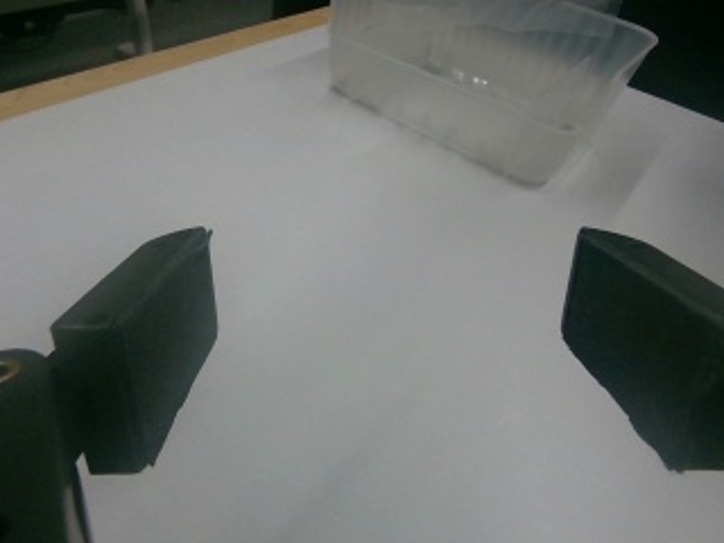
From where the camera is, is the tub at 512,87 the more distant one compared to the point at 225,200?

Yes

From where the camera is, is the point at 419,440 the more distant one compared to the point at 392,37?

No

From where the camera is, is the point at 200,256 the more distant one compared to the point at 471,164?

No

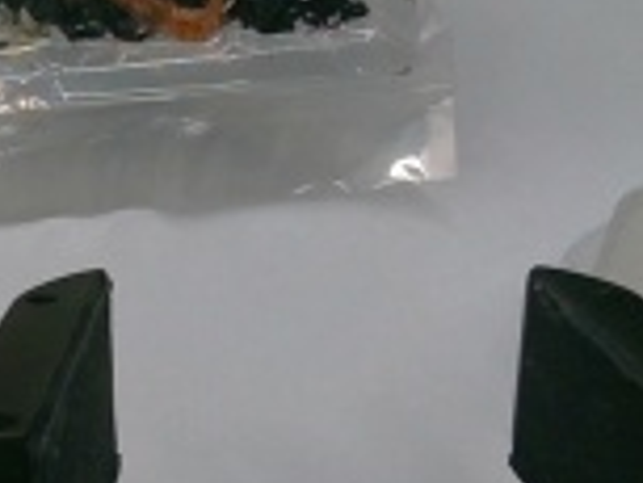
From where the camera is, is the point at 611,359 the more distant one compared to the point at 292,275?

No

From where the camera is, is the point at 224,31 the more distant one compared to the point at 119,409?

Yes

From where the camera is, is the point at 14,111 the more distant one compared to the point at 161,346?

Yes

